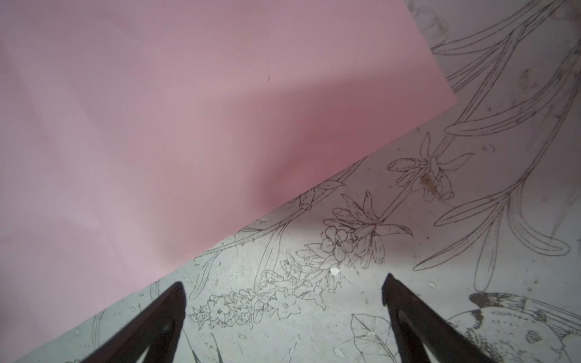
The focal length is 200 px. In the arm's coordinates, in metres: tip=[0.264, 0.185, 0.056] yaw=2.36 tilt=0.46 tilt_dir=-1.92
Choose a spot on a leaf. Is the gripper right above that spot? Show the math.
Leaf: at (374, 339)
Going straight down, the gripper lands at: (297, 251)
Gap right in the image: about 0.051 m
Gap up in the image: about -0.055 m
Image right, in the arm's axes = (cos(yaw), sin(yaw)) = (cos(2.36), sin(2.36)) = (-0.710, 0.704)
Image up, in the arm's axes = (-sin(yaw), cos(yaw)) = (-0.704, -0.710)
Move = gap right * image right + gap up * image up = 0.051 * (-0.710, 0.704) + (-0.055) * (-0.704, -0.710) = (0.003, 0.075) m
Goal = tip + move = (0.264, 0.185) + (0.003, 0.075) = (0.267, 0.260) m
Distance to move = sqrt(0.003^2 + 0.075^2) = 0.075 m
Lined up (within 0.02 m)? 0.075 >= 0.02, so no
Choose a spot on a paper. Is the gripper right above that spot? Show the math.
Paper: at (180, 112)
Going straight down, the gripper lands at: (297, 251)
Gap right in the image: about -0.082 m
Gap up in the image: about 0.090 m
Image right, in the arm's axes = (cos(yaw), sin(yaw)) = (cos(2.36), sin(2.36)) = (-0.710, 0.704)
Image up, in the arm's axes = (-sin(yaw), cos(yaw)) = (-0.704, -0.710)
Move = gap right * image right + gap up * image up = -0.082 * (-0.710, 0.704) + 0.090 * (-0.704, -0.710) = (-0.005, -0.122) m
Goal = tip + move = (0.264, 0.185) + (-0.005, -0.122) = (0.259, 0.063) m
Distance to move = sqrt((-0.005)^2 + (-0.122)^2) = 0.122 m
Lined up (within 0.02 m)? 0.122 >= 0.02, so no
